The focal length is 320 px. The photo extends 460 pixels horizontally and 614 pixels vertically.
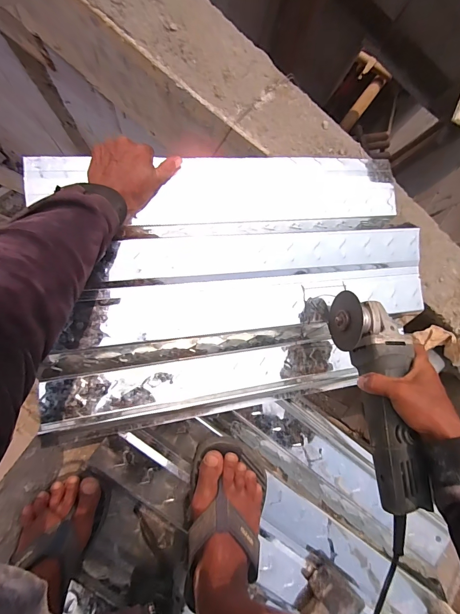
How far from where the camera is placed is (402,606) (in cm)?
54.8

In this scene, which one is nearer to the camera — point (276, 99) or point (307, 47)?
point (276, 99)

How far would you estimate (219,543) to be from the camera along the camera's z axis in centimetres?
41.3

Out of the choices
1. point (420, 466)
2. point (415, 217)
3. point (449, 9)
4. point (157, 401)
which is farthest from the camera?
point (449, 9)

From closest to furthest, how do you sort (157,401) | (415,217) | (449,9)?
(157,401)
(415,217)
(449,9)

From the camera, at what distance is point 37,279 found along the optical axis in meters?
0.25

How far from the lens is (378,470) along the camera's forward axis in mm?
410

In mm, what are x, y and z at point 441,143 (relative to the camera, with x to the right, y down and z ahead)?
(1227, -952, 1852)

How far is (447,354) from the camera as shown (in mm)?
608

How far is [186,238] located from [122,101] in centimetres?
44.8

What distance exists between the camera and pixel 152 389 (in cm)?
46.1

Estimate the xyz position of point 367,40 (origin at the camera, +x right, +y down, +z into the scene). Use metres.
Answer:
(0.777, -1.509, 1.791)

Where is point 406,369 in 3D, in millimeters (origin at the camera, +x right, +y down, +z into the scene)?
(229, 81, 418)

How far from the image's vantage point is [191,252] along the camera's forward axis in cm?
44.7

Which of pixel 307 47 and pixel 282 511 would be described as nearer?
pixel 282 511

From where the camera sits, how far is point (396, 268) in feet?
1.73

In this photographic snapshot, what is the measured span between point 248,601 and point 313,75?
2591 mm

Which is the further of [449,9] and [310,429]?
[449,9]

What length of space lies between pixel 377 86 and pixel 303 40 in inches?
23.43

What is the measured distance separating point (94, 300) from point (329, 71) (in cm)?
234.5

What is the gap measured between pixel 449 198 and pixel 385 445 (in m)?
1.32

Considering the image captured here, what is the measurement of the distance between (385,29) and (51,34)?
1841mm

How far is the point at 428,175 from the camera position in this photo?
5.693 ft
